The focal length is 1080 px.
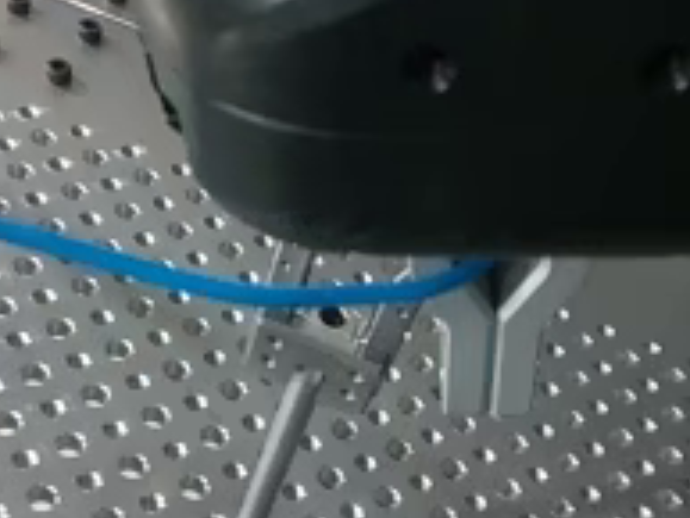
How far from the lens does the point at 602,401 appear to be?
1.333 feet

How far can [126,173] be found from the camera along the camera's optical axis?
1.378ft

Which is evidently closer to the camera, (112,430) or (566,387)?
(112,430)

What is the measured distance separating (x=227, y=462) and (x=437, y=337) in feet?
0.327

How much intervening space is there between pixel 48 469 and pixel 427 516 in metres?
0.120

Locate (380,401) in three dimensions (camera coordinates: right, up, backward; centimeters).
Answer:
(1.3, -5.0, -37.9)

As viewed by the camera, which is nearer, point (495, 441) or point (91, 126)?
point (495, 441)

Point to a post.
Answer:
(273, 469)

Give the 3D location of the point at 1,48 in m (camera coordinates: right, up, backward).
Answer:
(-0.136, 0.083, -0.447)

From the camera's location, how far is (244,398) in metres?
0.366

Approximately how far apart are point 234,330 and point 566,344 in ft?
0.431

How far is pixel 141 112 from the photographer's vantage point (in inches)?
17.46

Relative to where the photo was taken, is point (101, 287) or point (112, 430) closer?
point (112, 430)

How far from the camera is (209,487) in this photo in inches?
13.41

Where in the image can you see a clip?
[337,319]

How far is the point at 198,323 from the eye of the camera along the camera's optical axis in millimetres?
384

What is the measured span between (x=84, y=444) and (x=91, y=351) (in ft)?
0.115

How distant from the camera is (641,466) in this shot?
0.393m

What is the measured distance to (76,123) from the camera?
43.0cm
